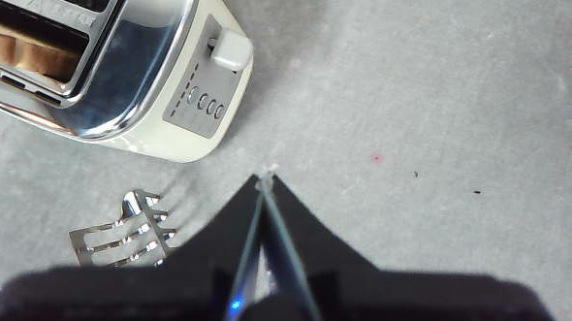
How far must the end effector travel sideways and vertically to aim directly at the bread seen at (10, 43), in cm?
Left: 15.5 centimetres and up: 0.9 centimetres

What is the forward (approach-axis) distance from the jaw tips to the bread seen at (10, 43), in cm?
14.2 centimetres

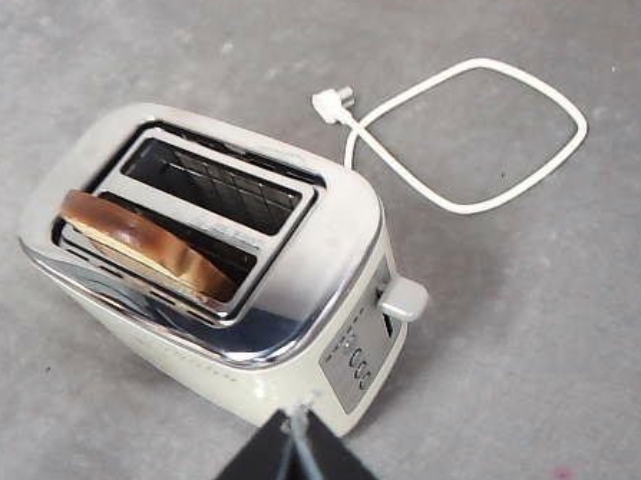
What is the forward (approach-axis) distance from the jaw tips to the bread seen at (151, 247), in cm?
22.5 centimetres

